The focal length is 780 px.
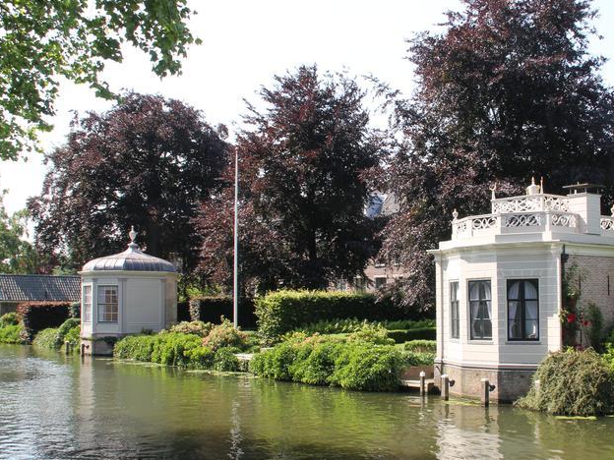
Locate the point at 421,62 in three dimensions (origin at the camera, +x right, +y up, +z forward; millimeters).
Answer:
(4449, 6509, 30025)

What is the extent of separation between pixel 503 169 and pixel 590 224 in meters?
7.97

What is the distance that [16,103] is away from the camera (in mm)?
14248

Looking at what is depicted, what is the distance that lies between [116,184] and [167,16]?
135 feet

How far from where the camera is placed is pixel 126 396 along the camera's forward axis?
23.1 meters

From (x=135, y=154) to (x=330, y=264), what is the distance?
57.0 ft

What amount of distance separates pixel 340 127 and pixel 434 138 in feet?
31.2

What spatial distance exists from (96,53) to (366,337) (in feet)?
57.2

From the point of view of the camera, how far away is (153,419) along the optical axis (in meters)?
18.8

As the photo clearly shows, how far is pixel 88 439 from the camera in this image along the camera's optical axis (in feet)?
52.6

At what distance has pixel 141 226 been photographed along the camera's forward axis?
169ft

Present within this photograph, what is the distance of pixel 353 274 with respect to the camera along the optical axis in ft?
133

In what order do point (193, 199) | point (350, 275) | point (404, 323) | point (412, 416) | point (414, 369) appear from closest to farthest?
point (412, 416) → point (414, 369) → point (404, 323) → point (350, 275) → point (193, 199)

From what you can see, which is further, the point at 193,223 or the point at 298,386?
the point at 193,223

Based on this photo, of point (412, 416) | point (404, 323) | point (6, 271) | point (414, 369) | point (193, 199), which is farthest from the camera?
point (6, 271)

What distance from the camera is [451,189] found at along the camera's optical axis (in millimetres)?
27770

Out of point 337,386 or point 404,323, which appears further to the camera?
point 404,323

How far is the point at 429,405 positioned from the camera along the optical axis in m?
20.3

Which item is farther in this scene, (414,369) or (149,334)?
(149,334)

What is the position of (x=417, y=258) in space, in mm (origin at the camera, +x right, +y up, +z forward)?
(4277, -1120, 29830)

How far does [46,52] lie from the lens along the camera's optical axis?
13.9 metres

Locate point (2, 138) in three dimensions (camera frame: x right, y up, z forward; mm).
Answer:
(-5865, 1778, 15728)

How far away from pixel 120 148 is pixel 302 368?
2842 cm
